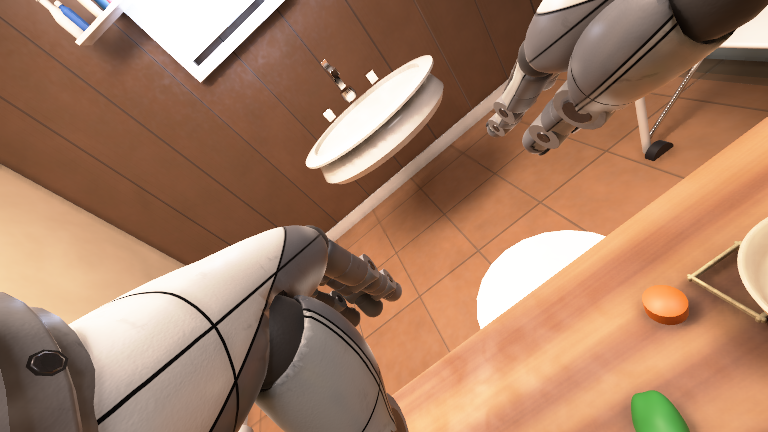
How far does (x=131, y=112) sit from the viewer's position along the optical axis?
5.008 ft

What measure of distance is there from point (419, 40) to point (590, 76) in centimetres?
191.1

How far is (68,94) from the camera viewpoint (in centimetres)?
142.5

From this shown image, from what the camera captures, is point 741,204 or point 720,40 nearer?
point 720,40

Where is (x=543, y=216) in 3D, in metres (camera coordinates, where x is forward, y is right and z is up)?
(1.321, 0.690, -0.002)

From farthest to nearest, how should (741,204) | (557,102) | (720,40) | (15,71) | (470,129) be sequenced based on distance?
(470,129) > (15,71) > (741,204) > (557,102) > (720,40)

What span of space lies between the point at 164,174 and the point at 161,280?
6.654 ft

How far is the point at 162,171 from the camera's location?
169.5cm

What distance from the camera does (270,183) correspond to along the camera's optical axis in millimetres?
1900

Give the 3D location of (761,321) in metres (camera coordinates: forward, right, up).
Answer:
(0.216, 0.267, -0.075)

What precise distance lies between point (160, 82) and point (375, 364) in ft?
6.287

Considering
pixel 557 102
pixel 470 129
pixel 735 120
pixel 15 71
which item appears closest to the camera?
pixel 557 102

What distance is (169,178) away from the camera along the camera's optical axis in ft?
5.652

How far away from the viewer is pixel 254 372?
0.065 meters

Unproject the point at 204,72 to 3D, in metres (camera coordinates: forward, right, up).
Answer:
(1.499, -0.881, 0.704)

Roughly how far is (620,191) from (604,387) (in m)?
1.216

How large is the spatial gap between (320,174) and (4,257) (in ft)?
4.637

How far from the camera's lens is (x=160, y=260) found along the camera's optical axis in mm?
1867

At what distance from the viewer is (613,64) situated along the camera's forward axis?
8.6 cm

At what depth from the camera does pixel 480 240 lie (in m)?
1.443

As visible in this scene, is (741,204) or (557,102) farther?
(741,204)

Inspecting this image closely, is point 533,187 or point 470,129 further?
point 470,129

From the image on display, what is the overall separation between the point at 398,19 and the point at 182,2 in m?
1.027
